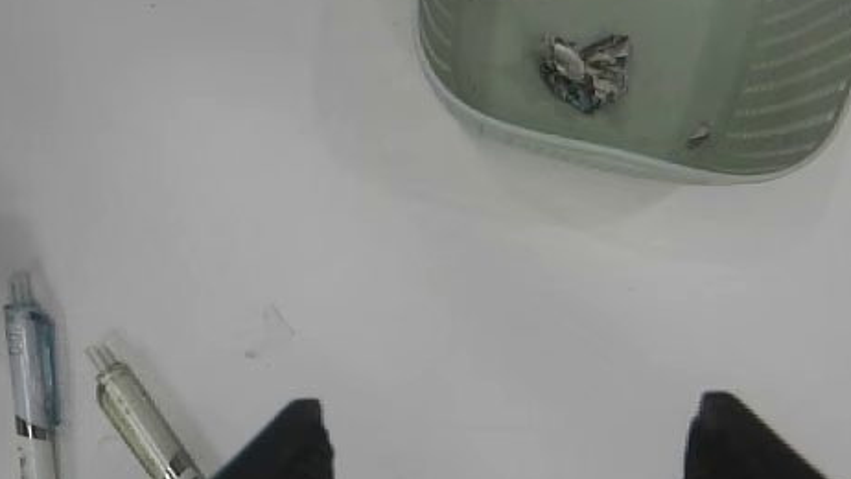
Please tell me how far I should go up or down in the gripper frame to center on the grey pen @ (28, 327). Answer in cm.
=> down 10.6
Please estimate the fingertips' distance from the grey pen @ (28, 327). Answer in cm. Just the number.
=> 29.7
